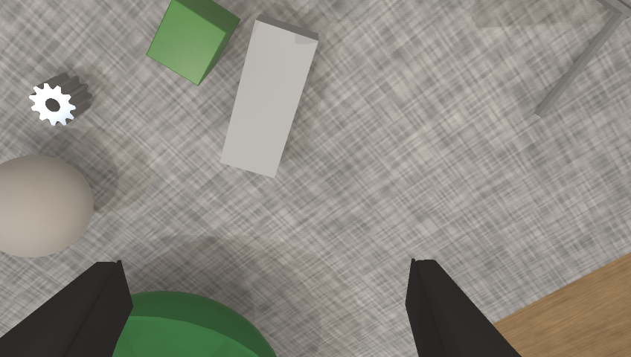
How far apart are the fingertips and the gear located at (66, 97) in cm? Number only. 17.6
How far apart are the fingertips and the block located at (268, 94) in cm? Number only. 13.3
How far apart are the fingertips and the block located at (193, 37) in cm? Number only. 12.7
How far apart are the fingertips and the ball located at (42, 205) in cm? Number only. 17.0
